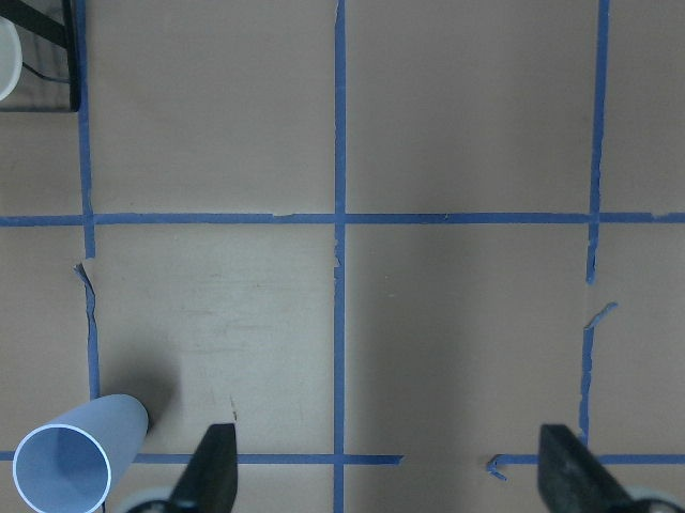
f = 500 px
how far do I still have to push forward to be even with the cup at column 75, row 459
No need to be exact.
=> 27 centimeters
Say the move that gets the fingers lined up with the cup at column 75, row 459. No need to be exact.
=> Left 26 centimeters / down 16 centimeters
